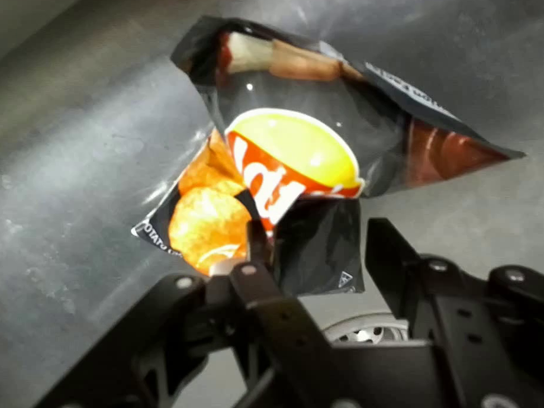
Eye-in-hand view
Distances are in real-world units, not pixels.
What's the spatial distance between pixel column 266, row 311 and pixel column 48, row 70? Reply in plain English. The estimated distance from pixel column 48, row 70 to pixel column 266, row 311 is 169 mm.
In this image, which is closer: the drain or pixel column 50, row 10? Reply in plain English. Looking at the drain and pixel column 50, row 10, the camera sits closer to pixel column 50, row 10.
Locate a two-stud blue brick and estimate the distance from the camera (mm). No two-stud blue brick in view, so I can't say.
